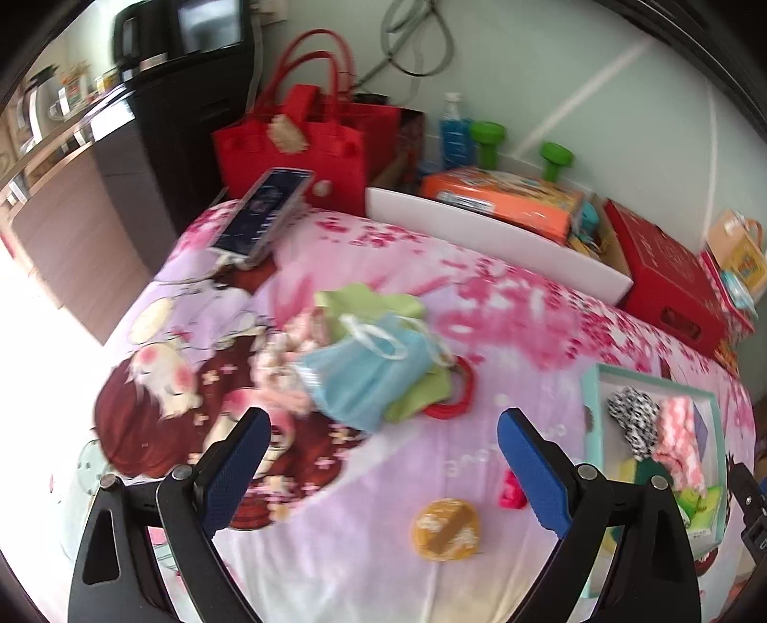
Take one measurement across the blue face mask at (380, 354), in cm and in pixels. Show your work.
Actual size: about 9.7 cm
Endpoints: (318, 408), (419, 321)
Apparent size = sqrt((419 - 318)^2 + (408 - 321)^2) = 133 px
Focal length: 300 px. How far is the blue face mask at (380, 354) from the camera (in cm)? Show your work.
Distance from the camera = focal length * actual size / apparent size = 300 * 9.7 / 133 = 21.9 cm
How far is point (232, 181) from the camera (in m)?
0.438
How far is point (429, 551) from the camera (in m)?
0.159
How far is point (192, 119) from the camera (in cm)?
34.1
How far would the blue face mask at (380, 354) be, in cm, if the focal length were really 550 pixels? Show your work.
Distance from the camera = focal length * actual size / apparent size = 550 * 9.7 / 133 = 40.1 cm
